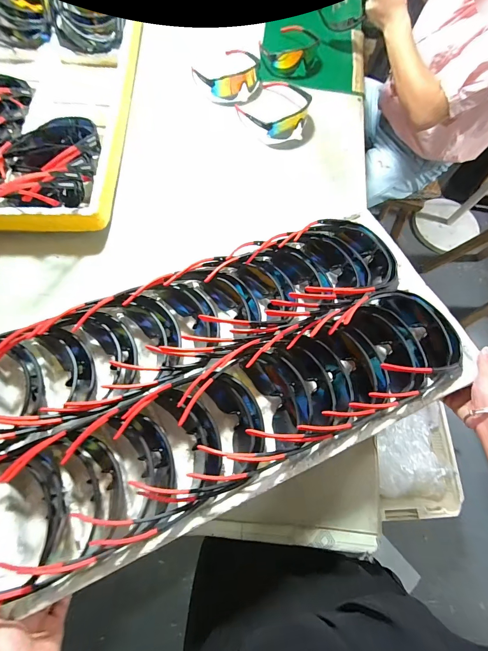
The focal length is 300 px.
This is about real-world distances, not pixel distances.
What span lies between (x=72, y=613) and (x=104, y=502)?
97.3 cm

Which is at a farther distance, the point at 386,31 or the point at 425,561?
the point at 425,561

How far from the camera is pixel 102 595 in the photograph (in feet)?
3.310

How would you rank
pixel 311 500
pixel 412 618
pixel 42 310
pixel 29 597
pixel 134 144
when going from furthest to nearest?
pixel 134 144 → pixel 42 310 → pixel 311 500 → pixel 29 597 → pixel 412 618

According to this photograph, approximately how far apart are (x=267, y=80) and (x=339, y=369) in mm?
789

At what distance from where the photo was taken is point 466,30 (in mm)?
707

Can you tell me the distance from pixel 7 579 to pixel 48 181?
0.551m

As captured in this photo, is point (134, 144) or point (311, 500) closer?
point (311, 500)

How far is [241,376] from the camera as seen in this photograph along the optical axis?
1.544ft

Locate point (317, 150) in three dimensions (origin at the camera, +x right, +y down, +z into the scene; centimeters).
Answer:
(17.3, -41.2, 70.5)

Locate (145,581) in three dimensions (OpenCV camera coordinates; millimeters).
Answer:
(-342, 890, 1042)

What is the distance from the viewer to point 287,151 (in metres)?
0.707

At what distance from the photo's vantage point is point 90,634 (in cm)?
96.8

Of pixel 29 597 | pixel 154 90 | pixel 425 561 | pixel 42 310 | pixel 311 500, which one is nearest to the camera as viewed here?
pixel 29 597

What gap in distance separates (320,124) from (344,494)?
0.794 m

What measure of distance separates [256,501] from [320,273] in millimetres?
380

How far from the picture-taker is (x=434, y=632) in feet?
0.764

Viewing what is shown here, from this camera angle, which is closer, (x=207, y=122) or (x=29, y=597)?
(x=29, y=597)

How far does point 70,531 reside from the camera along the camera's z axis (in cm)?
39.0

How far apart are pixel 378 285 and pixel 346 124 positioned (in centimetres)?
50.0

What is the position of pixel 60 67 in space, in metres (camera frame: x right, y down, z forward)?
(-0.445, -0.623, 0.723)

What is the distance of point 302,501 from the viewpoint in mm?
447

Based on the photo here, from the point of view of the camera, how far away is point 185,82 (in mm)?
775
